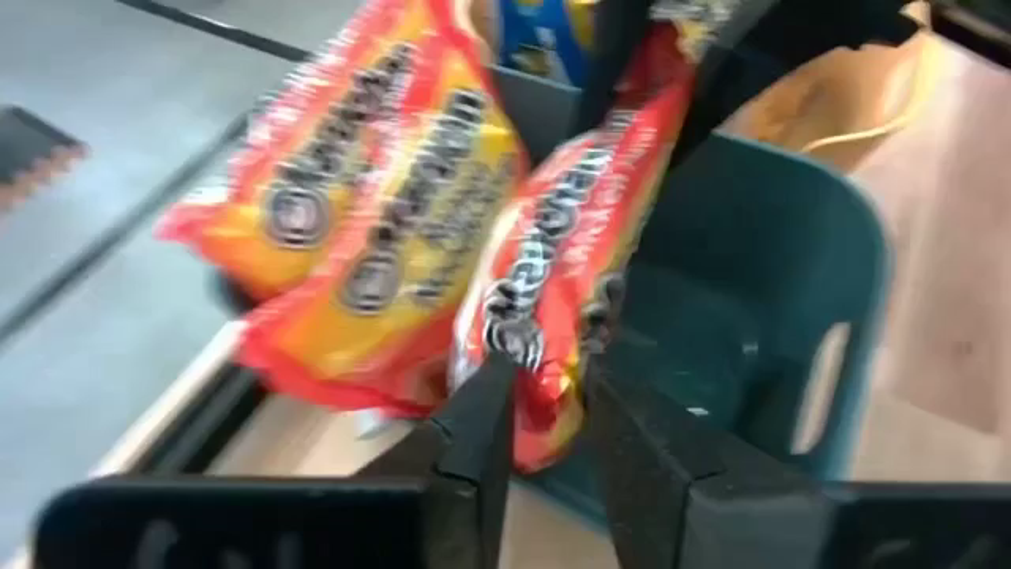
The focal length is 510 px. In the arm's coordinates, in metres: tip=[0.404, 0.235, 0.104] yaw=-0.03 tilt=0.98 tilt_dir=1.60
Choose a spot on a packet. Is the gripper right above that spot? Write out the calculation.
Packet: pixel (539, 313)
Spot straight below the gripper: (556, 378)
Gap right in the picture ≈ -0.003 m
Gap up in the picture ≈ 0.010 m
Picture right, in the arm's axes = (cos(yaw), sin(yaw)) = (cos(-0.03), sin(-0.03)) = (1.000, -0.030)
Picture up, in the arm's axes = (-sin(yaw), cos(yaw)) = (0.030, 1.000)
Move = gap right × picture right + gap up × picture up = -0.003 × (1.000, -0.030) + 0.010 × (0.030, 1.000) = (-0.003, 0.010) m
Target = tip + move = (0.404, 0.235) + (-0.003, 0.010) = (0.401, 0.245) m
Length of the move = √((-0.003)² + 0.010²) = 0.010 m
Lined up (within 0.02 m)? 0.010 < 0.02, so yes
